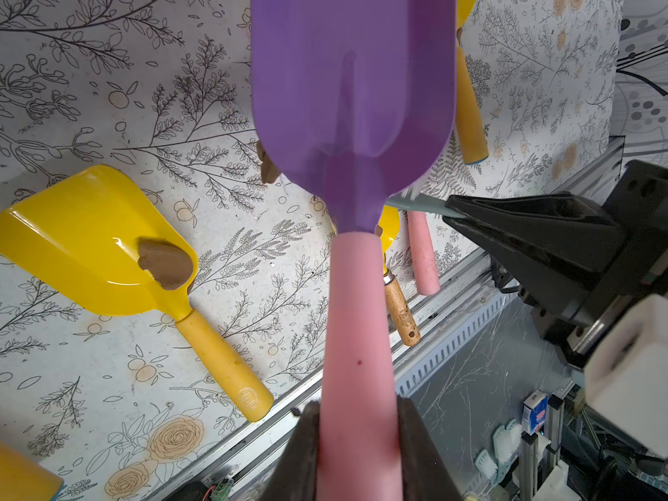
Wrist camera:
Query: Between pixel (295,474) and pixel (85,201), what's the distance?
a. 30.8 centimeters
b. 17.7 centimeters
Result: b
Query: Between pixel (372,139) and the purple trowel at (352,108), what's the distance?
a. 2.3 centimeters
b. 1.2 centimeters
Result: b
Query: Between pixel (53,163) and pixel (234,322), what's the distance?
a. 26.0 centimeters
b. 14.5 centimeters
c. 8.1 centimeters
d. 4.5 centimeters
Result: b
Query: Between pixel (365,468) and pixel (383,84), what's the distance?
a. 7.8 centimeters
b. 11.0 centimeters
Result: b
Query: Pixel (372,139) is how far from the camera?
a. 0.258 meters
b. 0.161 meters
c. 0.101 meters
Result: c
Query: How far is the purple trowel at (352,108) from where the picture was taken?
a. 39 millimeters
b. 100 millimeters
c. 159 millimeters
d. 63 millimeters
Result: b
